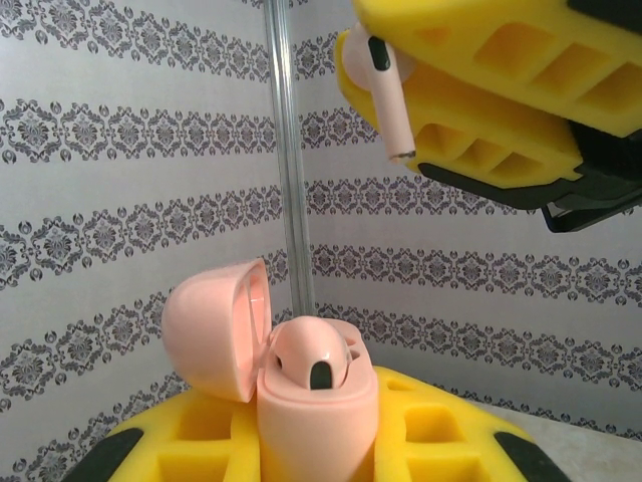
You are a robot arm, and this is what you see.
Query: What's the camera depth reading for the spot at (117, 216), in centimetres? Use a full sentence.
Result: The z-distance from the camera to the spot at (117, 216) is 53.7 cm.
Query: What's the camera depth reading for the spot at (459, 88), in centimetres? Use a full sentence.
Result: The z-distance from the camera to the spot at (459, 88) is 9.0 cm.
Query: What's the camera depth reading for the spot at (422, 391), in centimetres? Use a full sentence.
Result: The z-distance from the camera to the spot at (422, 391) is 7.4 cm.
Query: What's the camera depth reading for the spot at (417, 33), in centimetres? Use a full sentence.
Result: The z-distance from the camera to the spot at (417, 33) is 7.2 cm.
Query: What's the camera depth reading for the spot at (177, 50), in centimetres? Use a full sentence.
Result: The z-distance from the camera to the spot at (177, 50) is 60.4 cm.
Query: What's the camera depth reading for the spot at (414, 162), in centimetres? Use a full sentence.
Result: The z-distance from the camera to the spot at (414, 162) is 10.7 cm.
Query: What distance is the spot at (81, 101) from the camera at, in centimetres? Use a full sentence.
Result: The depth of the spot at (81, 101) is 49.3 cm.
